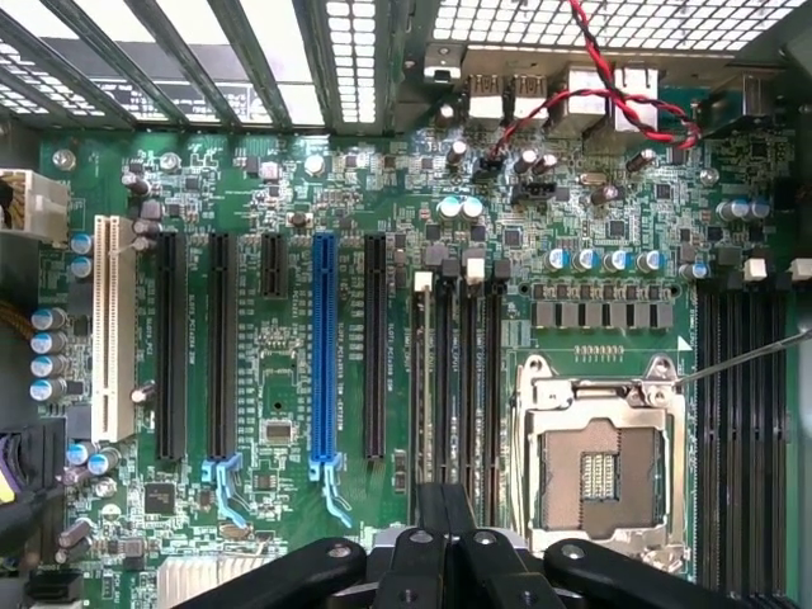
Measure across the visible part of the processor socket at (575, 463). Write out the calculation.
True size ≈ 7.8 cm
Edges: (511, 463), (684, 463)
Size in the image = 684 − 511 = 173 px
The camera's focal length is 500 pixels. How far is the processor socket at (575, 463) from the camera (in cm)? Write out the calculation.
Depth = focal length × true size / size in the image = 500 × 7.8 / 173 = 22.5 cm
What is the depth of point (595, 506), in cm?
21.3
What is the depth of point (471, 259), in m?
0.194
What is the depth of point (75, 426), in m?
0.199
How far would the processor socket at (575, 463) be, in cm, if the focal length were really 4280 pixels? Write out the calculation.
Depth = focal length × true size / size in the image = 4280 × 7.8 / 173 = 193.0 cm
